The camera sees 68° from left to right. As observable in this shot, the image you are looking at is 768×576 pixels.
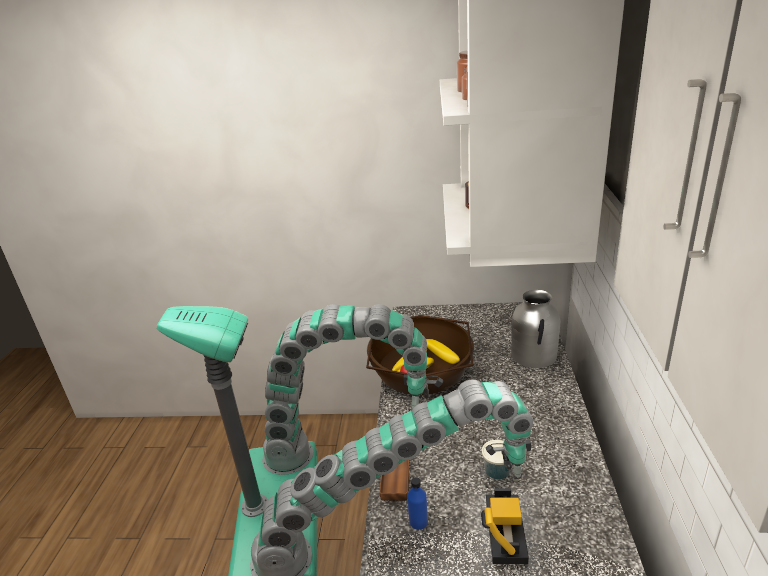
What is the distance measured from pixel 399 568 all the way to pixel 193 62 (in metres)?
2.259

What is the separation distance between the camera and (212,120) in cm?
273.1

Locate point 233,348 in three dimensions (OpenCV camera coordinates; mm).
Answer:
(-396, 159, 1508)

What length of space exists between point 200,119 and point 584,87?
180.4 centimetres

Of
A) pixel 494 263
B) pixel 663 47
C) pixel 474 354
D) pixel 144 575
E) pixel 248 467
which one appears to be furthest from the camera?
pixel 144 575

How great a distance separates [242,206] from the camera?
2.936 metres

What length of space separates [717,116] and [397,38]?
1.710 meters

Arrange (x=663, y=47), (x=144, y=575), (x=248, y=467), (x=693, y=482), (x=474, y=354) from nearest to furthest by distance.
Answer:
1. (x=663, y=47)
2. (x=693, y=482)
3. (x=248, y=467)
4. (x=474, y=354)
5. (x=144, y=575)

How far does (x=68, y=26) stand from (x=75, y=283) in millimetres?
1365

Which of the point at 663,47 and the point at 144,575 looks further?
the point at 144,575

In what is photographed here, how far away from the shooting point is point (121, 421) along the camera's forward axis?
144.74 inches

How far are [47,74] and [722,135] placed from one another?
282.2 centimetres

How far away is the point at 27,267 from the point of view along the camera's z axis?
3.204 m

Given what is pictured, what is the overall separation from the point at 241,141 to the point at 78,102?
78.8 centimetres

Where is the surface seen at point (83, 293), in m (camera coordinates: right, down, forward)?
(-1.710, 0.031, 3.264)

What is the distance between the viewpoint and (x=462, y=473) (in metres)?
1.918

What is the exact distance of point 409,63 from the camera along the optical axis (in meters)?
2.547

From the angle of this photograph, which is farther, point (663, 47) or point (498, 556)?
point (498, 556)

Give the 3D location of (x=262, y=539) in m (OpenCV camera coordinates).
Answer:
(-0.339, 0.702, 1.600)

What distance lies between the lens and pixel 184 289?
3.205m

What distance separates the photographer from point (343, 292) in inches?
123.81

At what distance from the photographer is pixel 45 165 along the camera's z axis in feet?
9.514

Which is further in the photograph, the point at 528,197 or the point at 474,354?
the point at 474,354
